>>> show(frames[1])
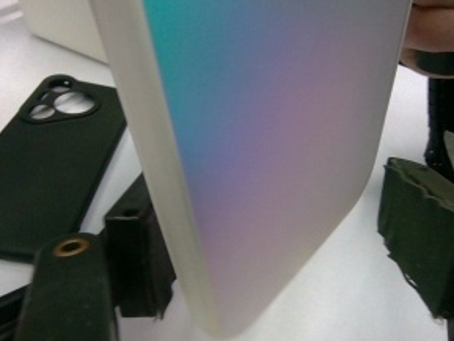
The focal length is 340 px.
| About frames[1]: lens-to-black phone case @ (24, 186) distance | 22.3 centimetres. |
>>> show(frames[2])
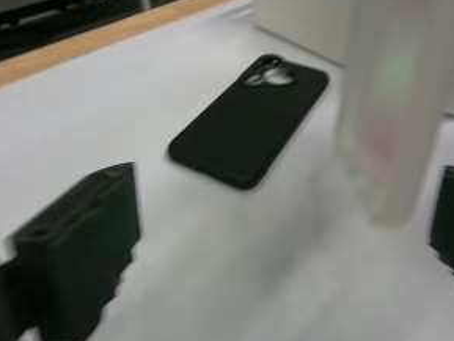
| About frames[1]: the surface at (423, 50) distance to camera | 16.5 centimetres. |
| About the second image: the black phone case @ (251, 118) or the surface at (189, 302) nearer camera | The surface at (189, 302). |
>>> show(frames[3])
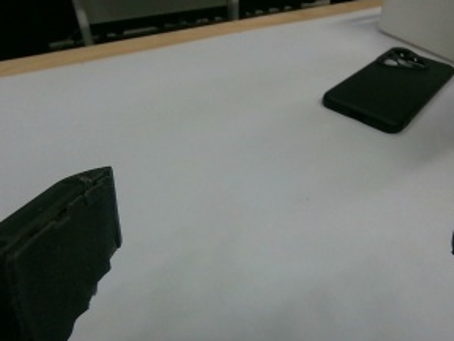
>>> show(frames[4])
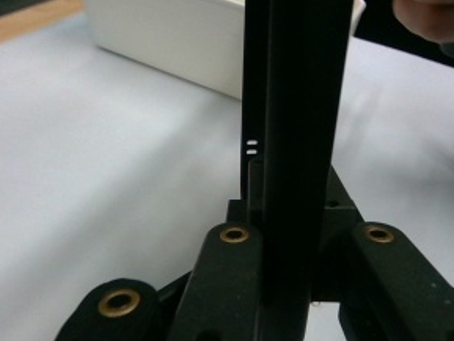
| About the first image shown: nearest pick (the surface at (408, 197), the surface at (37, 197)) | The surface at (408, 197). |
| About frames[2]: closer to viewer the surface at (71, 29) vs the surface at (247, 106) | The surface at (247, 106). |
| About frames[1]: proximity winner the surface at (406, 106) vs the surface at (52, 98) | The surface at (52, 98). |
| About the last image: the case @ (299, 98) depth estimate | 5.9 centimetres. |
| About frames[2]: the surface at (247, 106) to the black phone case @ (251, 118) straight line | 1.7 centimetres. |
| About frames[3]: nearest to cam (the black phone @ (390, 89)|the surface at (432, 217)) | The surface at (432, 217). |
